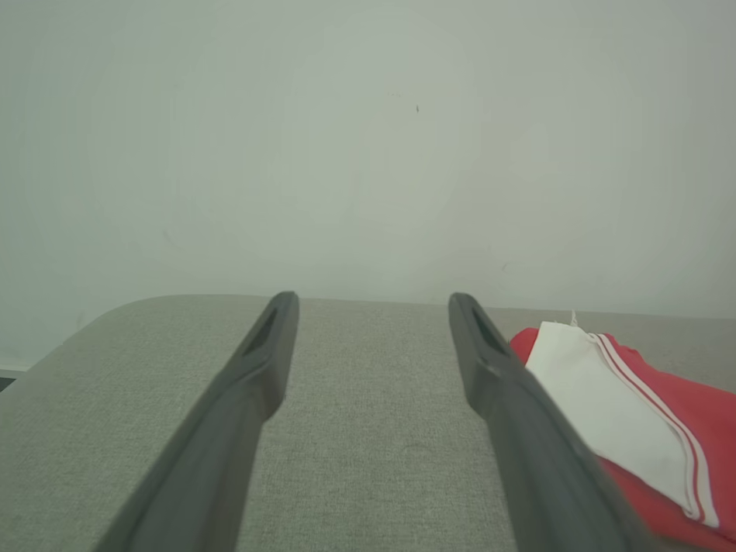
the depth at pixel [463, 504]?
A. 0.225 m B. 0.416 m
A. 0.225 m
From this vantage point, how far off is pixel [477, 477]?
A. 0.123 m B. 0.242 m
B. 0.242 m
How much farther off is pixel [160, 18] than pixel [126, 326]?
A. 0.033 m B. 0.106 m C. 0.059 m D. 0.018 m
B. 0.106 m
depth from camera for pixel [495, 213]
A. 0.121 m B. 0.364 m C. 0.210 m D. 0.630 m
D. 0.630 m
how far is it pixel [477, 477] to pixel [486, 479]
0.006 m
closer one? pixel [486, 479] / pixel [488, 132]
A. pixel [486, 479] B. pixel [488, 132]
A. pixel [486, 479]
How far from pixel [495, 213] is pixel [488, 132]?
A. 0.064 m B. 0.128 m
B. 0.128 m
